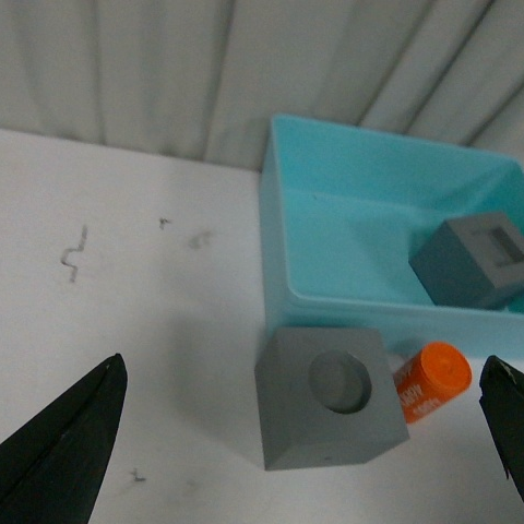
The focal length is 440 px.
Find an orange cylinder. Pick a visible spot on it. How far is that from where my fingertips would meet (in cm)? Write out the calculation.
Where the fingertips would meet: at (293, 360), depth ≈ 10.2 cm
Orange cylinder: at (430, 381), depth ≈ 34.0 cm
Ahead = object depth - fingertip depth = 34.0 - 10.2 = 23.8 cm
Right of the fingertips ≈ 12.8 cm
Down from the fingertips ≈ 6.7 cm
Distance = √(ahead² + right² + down²) = √(23.8² + 12.8² + 6.7²) = 27.8 cm
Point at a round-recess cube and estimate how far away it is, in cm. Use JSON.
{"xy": [330, 411], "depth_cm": 30.7}
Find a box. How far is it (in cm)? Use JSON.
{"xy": [283, 247], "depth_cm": 36.4}
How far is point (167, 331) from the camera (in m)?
0.408
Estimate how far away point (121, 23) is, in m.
0.394
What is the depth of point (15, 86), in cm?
45.5
